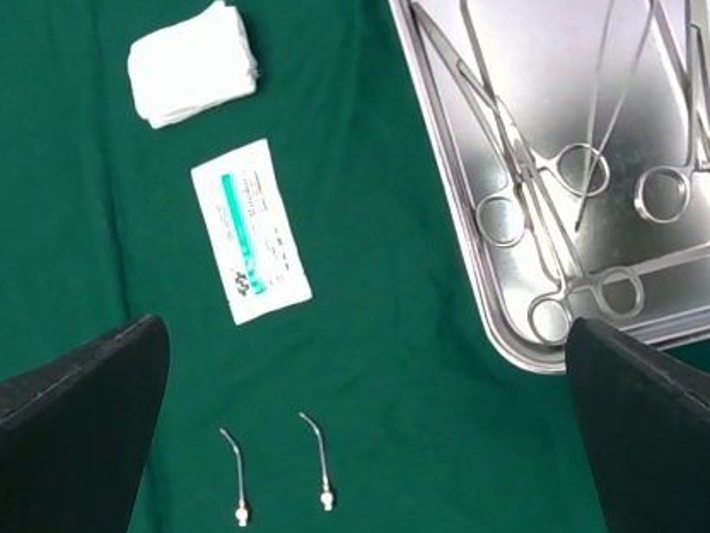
Need depth of the spot at (436, 89) from the camera. Answer in m. Use a full sentence. Measured from the camera, the spot at (436, 89) is 0.349 m away.
Tell me the distance from the camera to the spot at (516, 482). Answer in m. Use a full sentence. The depth of the spot at (516, 482) is 0.336 m.
Would you say the spot at (507, 222) sits under 0.7 m away from the camera? Yes
what is distance of the spot at (372, 306) to the camera
Answer in m. Use a full sentence. The range from the camera to the spot at (372, 306) is 0.357 m.
How far does the camera sit from the spot at (408, 130)? Answer in m. Use a full sentence. Relative to the camera, the spot at (408, 130) sits at a depth of 0.355 m.
What distance is the spot at (366, 292) from the camera at? Answer in m. Use a full sentence. Seen from the camera, the spot at (366, 292) lies at a depth of 0.358 m.
please estimate depth for the spot at (693, 236)
Answer in m. Use a full sentence. In this image, the depth of the spot at (693, 236) is roughly 0.318 m.
